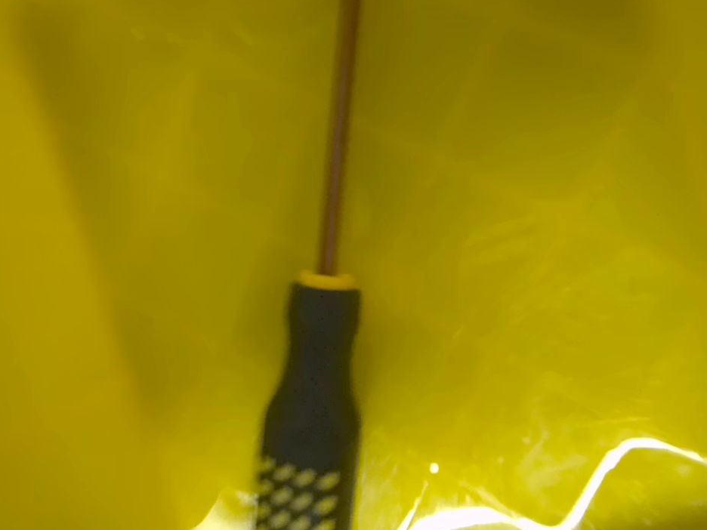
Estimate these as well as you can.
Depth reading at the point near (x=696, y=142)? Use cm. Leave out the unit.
12.1
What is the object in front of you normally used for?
Turning screws
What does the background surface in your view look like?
It is a shiny, plastic-looking yellow surface with bright reflections near the bottom.
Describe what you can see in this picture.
A screwdriver with a black, yellow-dotted handle and a thin metal shaft is seen against a shiny yellow surface, partly cut off by the edges of the view.
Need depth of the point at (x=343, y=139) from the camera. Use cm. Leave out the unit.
13.2
